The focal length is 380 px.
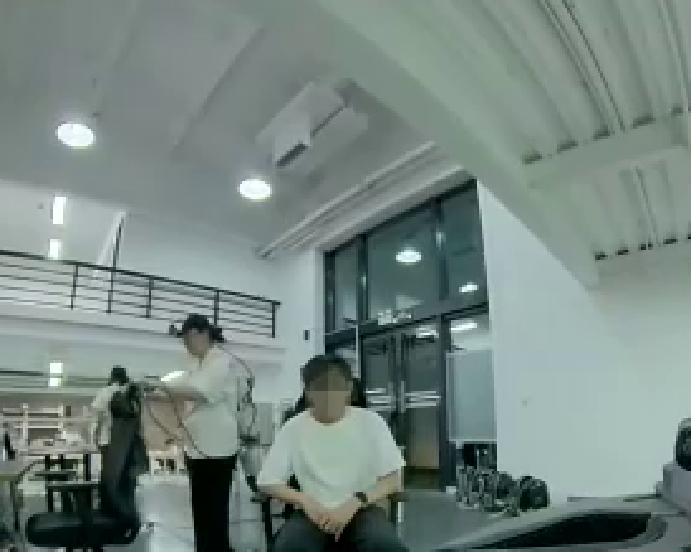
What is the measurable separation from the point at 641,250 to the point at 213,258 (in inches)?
256.44

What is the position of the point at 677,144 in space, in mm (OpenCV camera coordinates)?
(1732, -848, 1746)

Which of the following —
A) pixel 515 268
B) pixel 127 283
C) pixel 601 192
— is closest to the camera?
pixel 601 192

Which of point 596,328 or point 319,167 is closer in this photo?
point 596,328

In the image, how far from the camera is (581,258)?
3244 mm

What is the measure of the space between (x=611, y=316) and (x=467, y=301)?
1934 millimetres

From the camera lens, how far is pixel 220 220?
23.152ft

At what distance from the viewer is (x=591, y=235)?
127.10 inches

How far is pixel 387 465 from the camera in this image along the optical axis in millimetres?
1387

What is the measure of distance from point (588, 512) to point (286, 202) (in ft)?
24.124

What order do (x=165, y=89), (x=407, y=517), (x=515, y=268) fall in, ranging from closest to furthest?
(x=407, y=517) < (x=515, y=268) < (x=165, y=89)

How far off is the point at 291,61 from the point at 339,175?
210.1 cm

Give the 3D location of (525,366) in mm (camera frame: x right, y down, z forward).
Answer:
(1982, 905, 3863)

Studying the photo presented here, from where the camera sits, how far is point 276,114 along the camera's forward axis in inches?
221.47

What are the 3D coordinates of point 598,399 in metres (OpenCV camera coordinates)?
(2.538, 1.075, 3.224)

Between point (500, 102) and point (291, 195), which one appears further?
point (291, 195)

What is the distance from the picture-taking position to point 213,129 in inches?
227.57

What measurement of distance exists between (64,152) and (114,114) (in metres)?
1.075

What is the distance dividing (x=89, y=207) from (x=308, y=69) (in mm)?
4475

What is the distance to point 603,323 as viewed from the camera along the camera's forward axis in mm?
3426

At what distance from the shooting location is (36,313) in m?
4.564

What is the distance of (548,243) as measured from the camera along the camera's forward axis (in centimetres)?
290.6
